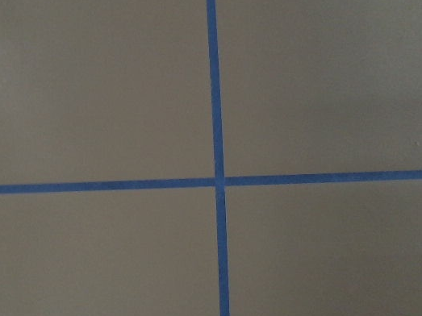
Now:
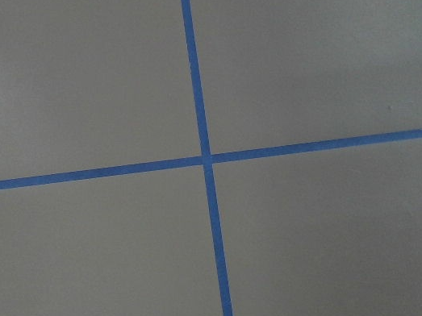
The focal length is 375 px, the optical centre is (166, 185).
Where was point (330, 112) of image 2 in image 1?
[352, 143]
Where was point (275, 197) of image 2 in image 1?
[286, 227]
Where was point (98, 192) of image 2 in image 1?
[106, 206]
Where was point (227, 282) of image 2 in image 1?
[229, 308]
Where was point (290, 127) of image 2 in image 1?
[309, 156]
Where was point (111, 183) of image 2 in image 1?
[121, 198]
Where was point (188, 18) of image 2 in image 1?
[213, 30]
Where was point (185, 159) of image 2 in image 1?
[198, 179]
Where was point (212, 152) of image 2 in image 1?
[226, 175]
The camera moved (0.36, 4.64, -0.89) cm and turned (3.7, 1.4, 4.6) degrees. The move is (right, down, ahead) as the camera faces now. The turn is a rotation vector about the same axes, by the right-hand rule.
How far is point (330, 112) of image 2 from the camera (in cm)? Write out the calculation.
Match in image 1: (352, 143)
Lens distortion: small
With the camera's turn undone = (352, 143) rotated by (-3.7, -1.4, -4.6) degrees = (337, 154)
Shift in y = 154 - 112 = 42 px
Pixels from centre = 154 - 185 = -31 px
Depth = (focal length * move down - pixels from centre * move ahead) / shift = (375 * 4.64 - (-31) * (-0.89)) / 42 = (1740 - 27.59) / 42 = 1712.41 / 42 = 40.8 cm
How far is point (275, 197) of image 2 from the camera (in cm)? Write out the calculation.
Match in image 1: (286, 227)
Lens distortion: small
With the camera's turn undone = (286, 227) rotated by (-3.7, -1.4, -4.6) degrees = (281, 242)
Shift in y = 242 - 197 = 45 px
Pixels from centre = 242 - 185 = 57 px
Depth = (focal length * move down - pixels from centre * move ahead) / shift = (375 * 4.64 - 57 * (-0.89)) / 45 = (1740 - (-50.73)) / 45 = 1790.73 / 45 = 39.8 cm
